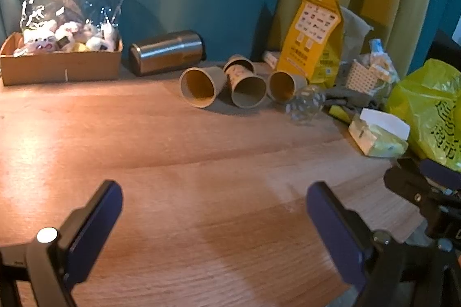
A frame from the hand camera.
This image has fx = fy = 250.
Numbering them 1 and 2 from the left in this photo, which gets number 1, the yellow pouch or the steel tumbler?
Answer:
The steel tumbler.
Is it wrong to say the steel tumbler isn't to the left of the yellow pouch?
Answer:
Yes.
